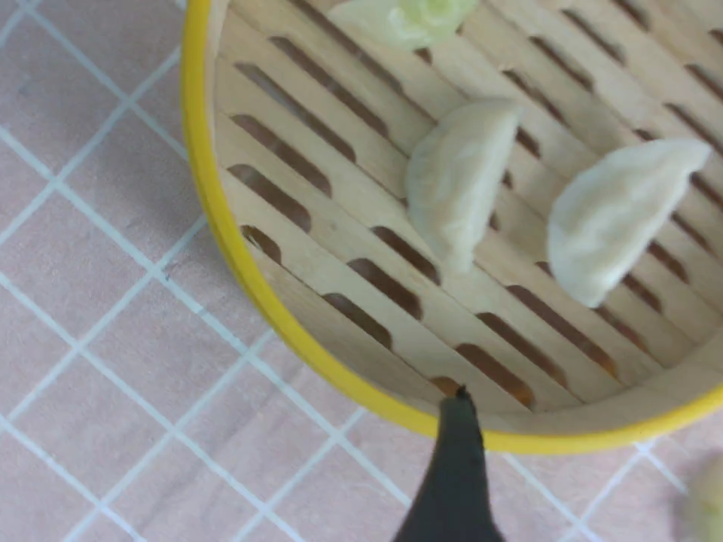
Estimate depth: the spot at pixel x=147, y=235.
I'd estimate 25.9 cm.
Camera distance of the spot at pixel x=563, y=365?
Depth: 23.5 cm.
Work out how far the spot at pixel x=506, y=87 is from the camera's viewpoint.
About 23.3 cm from the camera.
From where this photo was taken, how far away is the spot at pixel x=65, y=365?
That's 26.0 cm.
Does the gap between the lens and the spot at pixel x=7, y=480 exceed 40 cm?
No.
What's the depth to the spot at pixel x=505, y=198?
The camera is 23.3 cm from the spot at pixel x=505, y=198.
